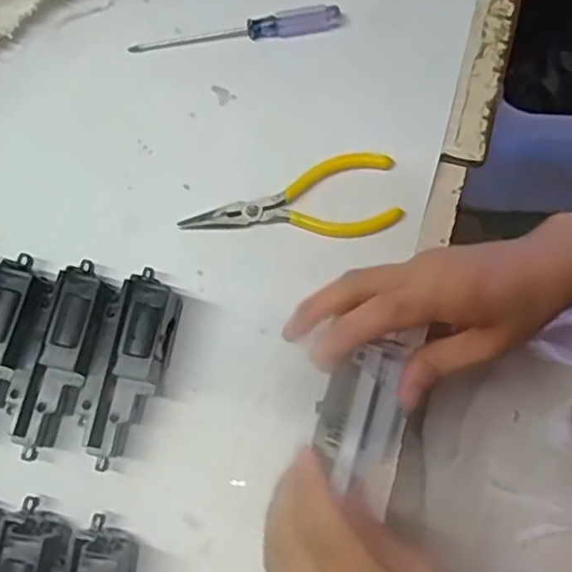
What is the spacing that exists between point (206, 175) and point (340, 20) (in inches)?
5.01

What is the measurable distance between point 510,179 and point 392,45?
1.875 ft

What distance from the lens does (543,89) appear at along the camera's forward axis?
3.547 ft

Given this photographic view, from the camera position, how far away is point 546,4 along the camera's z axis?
3.692ft

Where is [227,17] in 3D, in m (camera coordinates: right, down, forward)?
(-0.036, -0.165, 0.398)

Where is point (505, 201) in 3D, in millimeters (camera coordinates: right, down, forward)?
(345, -132, 1011)

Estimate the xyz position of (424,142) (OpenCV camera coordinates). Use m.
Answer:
(0.083, -0.086, 0.387)

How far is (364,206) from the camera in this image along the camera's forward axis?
1.245 ft

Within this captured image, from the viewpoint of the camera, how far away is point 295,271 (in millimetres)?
374

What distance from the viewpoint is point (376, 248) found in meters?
0.373

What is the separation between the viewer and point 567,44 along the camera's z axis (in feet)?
3.628

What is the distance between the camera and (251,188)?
387mm

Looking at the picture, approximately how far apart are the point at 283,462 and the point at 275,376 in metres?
0.047

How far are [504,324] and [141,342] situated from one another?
18.2 cm

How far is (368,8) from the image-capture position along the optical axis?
0.405 m

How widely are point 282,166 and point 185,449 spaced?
0.173m

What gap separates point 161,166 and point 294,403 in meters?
0.162

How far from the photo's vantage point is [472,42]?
1.318ft
